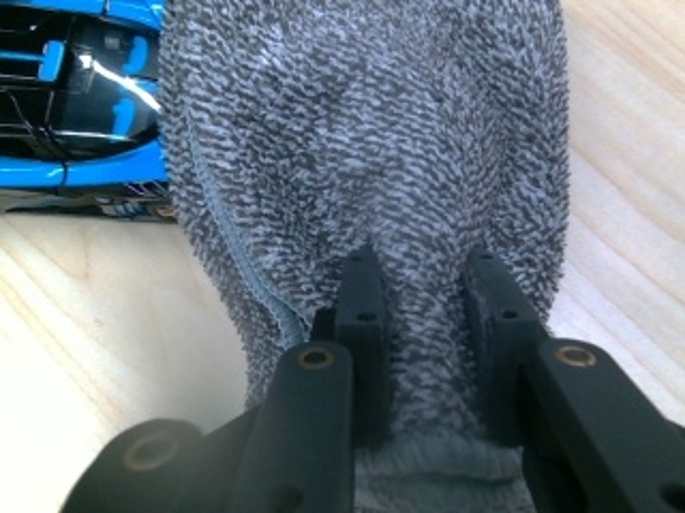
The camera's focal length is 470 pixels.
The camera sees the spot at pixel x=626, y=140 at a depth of 129 millimeters.
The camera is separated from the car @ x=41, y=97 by 126 millimeters.
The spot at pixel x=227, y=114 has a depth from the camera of 96 millimeters.
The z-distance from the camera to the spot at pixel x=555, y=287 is 113 millimeters.
